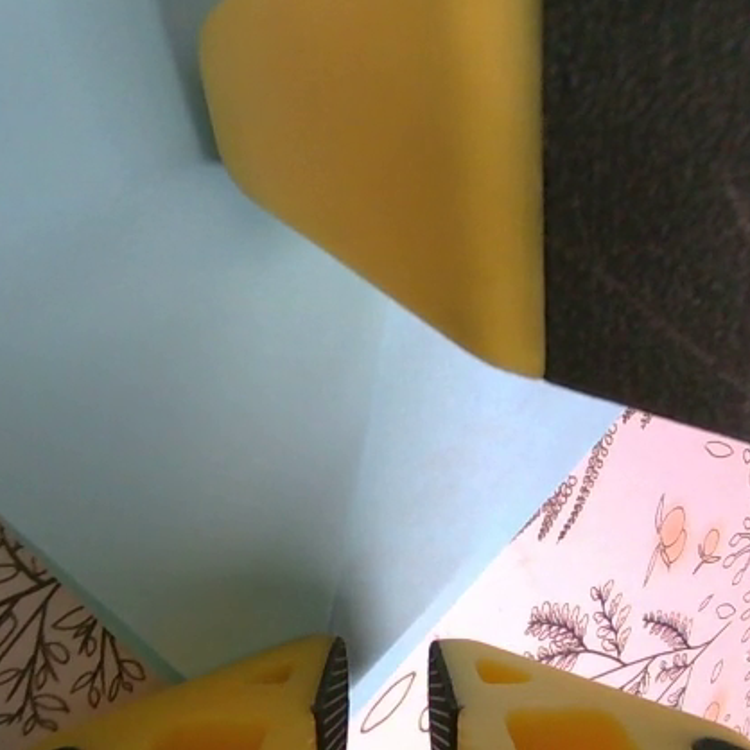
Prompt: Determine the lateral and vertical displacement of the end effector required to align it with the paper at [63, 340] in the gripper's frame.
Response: left 31 mm and up 49 mm

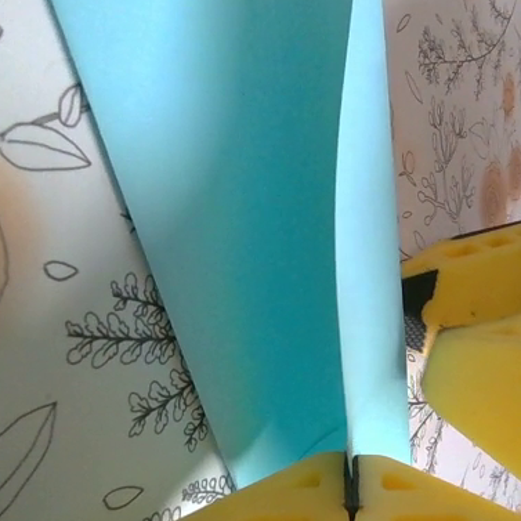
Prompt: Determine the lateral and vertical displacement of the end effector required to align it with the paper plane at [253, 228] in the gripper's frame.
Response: left 17 mm and up 40 mm

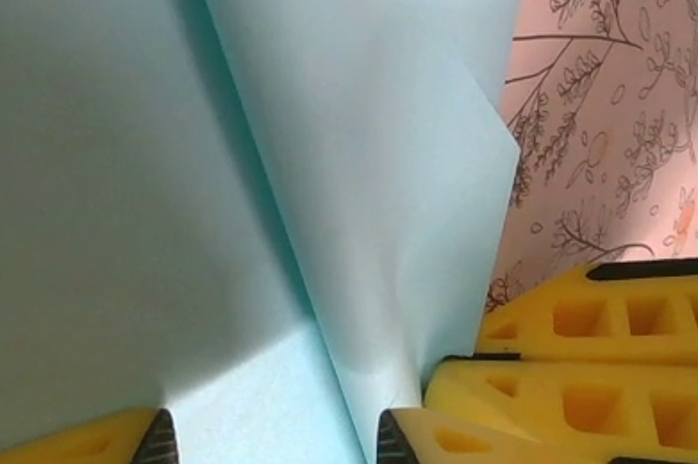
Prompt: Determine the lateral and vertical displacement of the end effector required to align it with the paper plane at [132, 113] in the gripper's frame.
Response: left 16 mm and up 45 mm

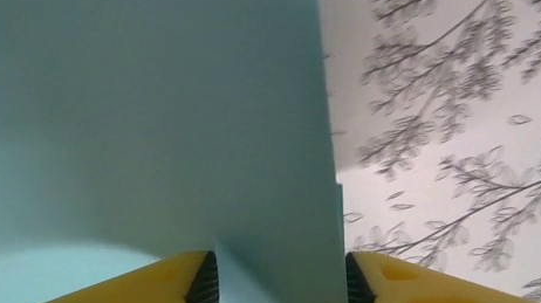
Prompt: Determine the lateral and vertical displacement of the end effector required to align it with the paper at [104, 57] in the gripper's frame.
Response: left 36 mm and up 40 mm

